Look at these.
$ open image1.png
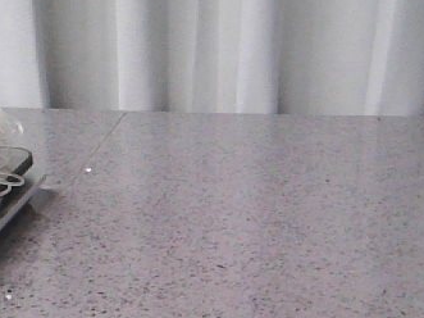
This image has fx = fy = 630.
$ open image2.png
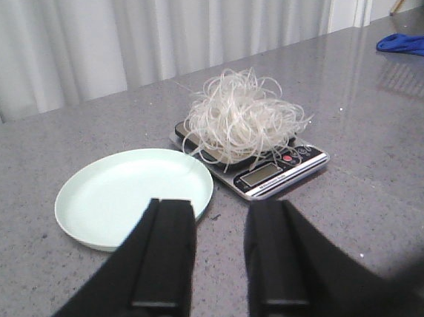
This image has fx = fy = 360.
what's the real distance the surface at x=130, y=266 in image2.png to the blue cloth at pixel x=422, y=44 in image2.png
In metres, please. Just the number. 1.027
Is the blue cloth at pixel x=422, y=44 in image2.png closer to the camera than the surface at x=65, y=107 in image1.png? nope
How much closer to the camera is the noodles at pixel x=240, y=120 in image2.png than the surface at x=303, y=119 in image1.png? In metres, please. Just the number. 0.263
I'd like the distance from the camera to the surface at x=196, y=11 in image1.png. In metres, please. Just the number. 0.712
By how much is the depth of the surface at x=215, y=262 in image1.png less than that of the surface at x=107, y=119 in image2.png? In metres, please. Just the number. 0.284
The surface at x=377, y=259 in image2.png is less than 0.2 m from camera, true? nope
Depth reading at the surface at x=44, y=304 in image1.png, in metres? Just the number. 0.326
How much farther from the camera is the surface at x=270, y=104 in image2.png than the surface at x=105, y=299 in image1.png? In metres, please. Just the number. 0.131
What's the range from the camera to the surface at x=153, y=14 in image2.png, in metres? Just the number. 0.751
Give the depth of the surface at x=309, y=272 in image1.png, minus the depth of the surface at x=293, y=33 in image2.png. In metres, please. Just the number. -0.649
